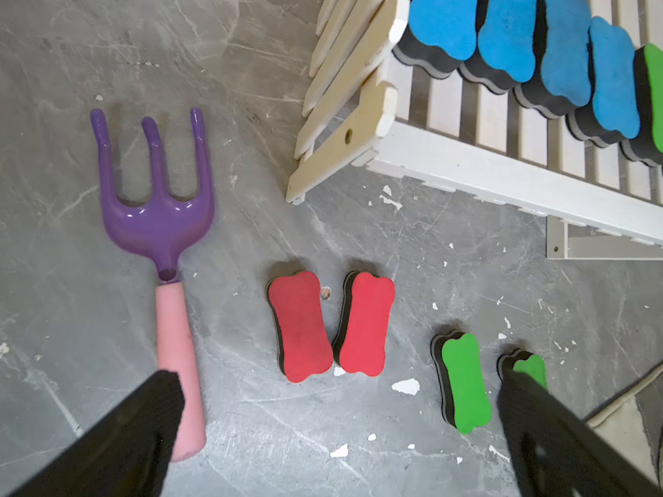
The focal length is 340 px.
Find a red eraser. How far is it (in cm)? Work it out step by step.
Pixel: (293, 291)
Endpoints: (278, 331), (323, 322)
Span in the image = √((323 - 278)² + (331 - 322)²) = 46 px
Real span ≈ 3.3 cm
Distance = focal length × real span / span in the image = 340 × 3.3 / 46 = 24.4 cm
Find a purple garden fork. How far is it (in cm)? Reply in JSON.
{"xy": [158, 227], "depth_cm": 23.8}
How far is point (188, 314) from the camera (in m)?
0.24
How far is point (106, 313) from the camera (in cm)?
22.8
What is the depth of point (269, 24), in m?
0.30
